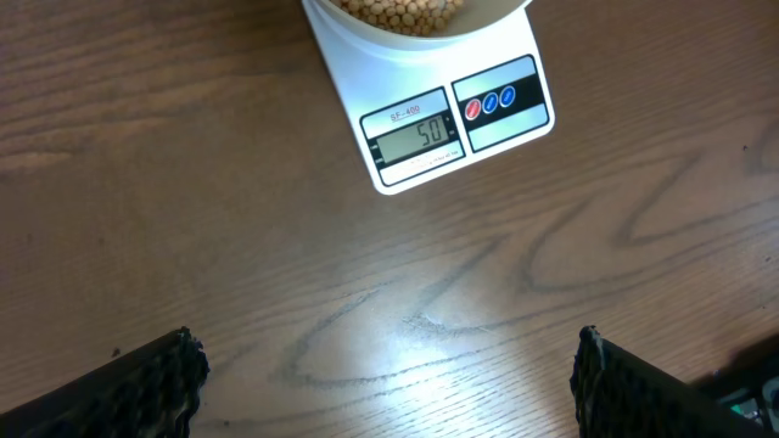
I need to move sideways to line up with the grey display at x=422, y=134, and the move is 2.2 cm to the right.
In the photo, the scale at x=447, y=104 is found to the right of the gripper.
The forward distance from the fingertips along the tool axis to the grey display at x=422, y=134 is 21.9 cm.
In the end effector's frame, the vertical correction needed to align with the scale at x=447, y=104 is 2.0 cm up.
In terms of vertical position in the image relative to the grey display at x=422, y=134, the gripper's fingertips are further down.
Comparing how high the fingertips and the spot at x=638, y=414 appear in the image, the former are higher.
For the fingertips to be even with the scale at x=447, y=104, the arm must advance 22.8 cm.
